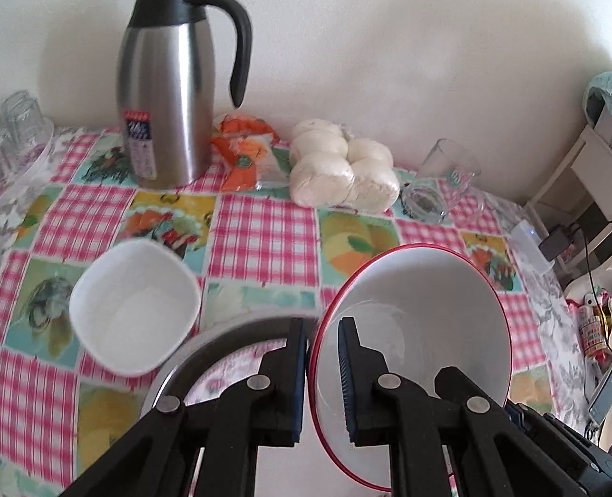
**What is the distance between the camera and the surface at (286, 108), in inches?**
17.5 inches

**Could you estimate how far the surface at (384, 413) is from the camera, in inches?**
2.7 inches

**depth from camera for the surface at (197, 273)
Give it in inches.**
11.5 inches

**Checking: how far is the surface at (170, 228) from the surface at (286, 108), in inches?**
10.9 inches

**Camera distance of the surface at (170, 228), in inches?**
12.4 inches

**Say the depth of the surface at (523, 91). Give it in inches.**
14.9 inches

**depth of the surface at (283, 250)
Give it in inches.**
13.1 inches

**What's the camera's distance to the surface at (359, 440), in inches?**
2.5 inches

